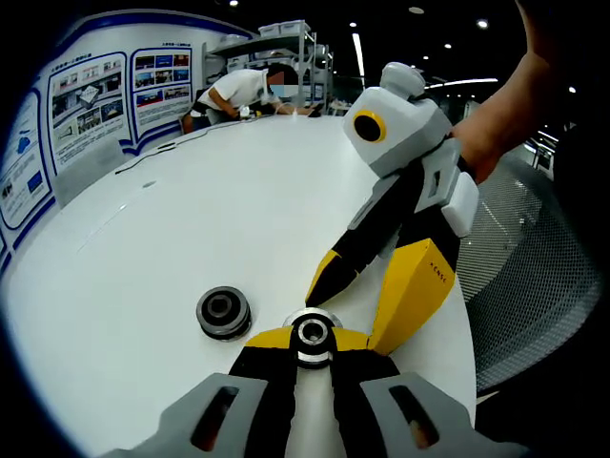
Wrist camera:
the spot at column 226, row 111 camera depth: 1.263 m
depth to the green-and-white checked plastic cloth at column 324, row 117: not in this picture
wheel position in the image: column 314, row 332
